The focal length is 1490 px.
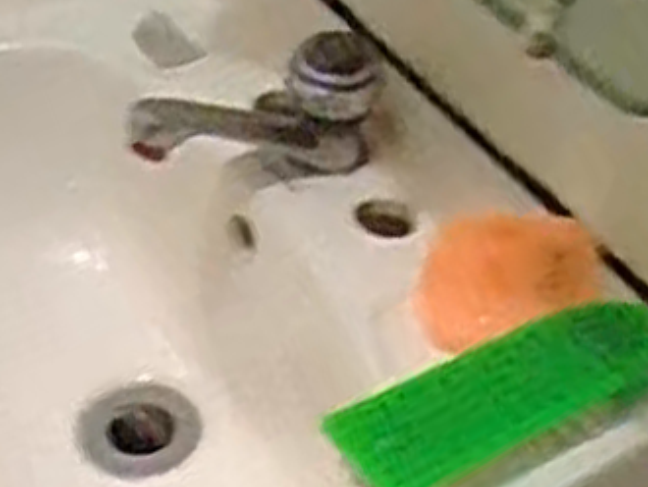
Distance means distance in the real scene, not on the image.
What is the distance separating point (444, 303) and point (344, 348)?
0.12m

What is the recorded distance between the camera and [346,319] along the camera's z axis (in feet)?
2.46

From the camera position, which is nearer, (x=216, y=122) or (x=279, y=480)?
(x=216, y=122)

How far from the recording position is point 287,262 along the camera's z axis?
2.406 feet

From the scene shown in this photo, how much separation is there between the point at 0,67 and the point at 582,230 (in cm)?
36.9

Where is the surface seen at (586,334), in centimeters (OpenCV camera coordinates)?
(10.3, 3.6, 59.1)

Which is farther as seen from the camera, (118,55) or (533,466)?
(118,55)

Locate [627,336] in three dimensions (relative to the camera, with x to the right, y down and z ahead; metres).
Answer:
(0.120, 0.037, 0.591)

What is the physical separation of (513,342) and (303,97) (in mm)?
170

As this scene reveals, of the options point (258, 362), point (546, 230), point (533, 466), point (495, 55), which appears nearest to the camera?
point (533, 466)

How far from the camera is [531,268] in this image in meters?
0.62

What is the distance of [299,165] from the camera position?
0.72 metres

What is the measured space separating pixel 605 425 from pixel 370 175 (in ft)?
0.69

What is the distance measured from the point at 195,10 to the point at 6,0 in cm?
10.8

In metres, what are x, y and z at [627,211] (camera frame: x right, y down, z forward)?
(0.126, -0.014, 0.621)

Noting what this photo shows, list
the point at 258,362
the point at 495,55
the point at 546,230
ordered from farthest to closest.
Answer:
the point at 258,362 > the point at 495,55 > the point at 546,230

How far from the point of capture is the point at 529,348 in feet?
1.94

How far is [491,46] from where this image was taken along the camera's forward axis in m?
0.70

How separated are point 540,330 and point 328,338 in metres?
0.18

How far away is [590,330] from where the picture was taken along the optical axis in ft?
1.94

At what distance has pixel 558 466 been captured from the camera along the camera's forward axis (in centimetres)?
56.6

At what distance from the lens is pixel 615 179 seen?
62.3 cm

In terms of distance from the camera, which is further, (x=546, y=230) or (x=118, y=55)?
(x=118, y=55)
